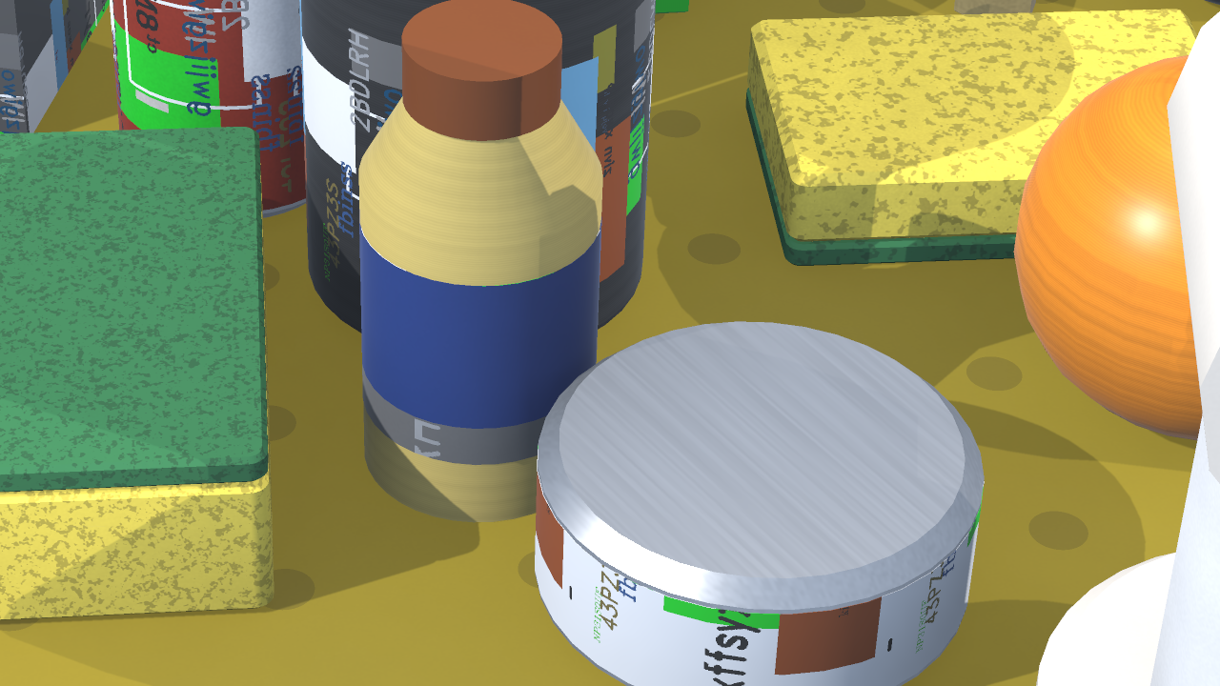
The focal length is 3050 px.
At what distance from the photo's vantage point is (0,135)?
2.117ft

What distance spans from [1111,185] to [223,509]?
7.28 inches

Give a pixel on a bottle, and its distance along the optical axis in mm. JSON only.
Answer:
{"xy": [475, 261], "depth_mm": 571}

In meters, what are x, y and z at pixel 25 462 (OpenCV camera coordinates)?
(-0.107, 0.022, 0.560)

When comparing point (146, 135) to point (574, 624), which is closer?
point (574, 624)

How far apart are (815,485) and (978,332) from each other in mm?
111

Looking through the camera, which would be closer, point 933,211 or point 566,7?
point 566,7

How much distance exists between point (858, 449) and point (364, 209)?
10.5cm

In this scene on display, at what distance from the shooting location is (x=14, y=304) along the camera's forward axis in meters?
0.598

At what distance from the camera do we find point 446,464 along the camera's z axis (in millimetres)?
602

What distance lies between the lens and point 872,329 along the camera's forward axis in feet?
2.184

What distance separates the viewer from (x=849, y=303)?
2.208ft

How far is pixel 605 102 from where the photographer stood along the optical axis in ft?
2.035

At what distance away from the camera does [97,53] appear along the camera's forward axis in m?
0.745

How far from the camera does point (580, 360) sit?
1.967 ft

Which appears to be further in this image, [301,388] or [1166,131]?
[301,388]

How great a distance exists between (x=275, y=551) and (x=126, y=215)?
0.257 feet

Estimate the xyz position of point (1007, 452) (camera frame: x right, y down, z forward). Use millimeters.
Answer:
(83, 23, 633)
